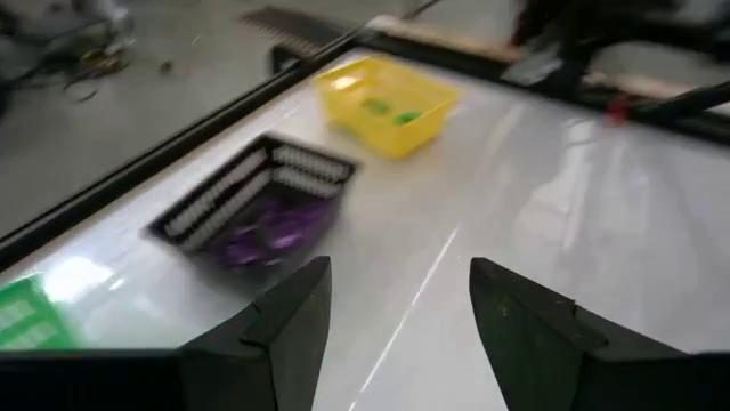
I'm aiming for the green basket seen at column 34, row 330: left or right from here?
left
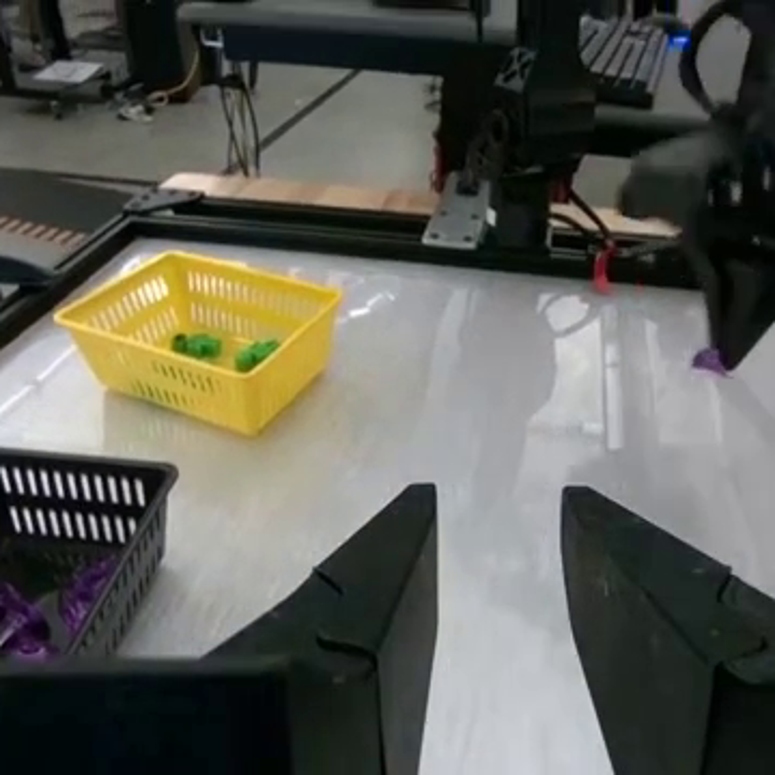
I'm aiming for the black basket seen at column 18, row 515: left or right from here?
left
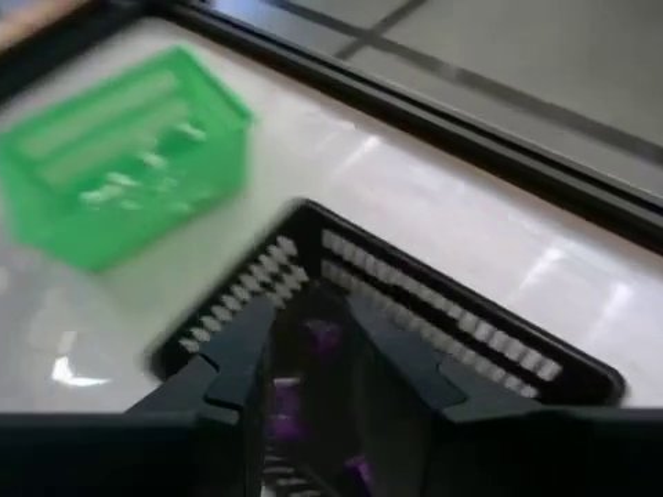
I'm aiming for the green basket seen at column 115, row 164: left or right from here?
left
